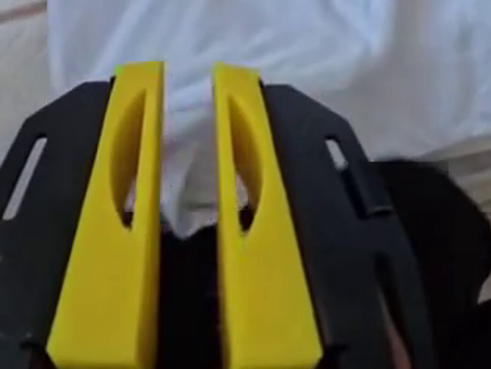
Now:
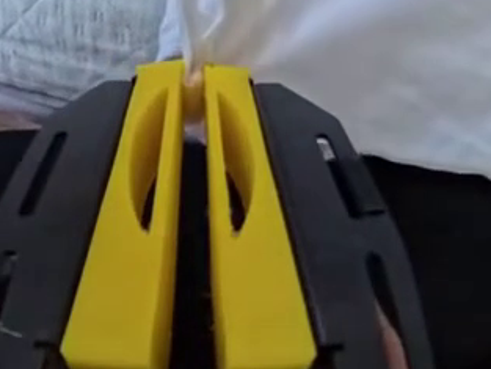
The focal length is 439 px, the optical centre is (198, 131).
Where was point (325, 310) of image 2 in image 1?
on the gripper
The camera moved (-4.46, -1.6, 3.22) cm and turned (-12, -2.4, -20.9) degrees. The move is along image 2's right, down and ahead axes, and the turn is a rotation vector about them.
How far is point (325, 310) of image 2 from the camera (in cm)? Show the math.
In image 1: it moves with the camera, so can't triangulate
Depth by eye ≈ 6.6 cm
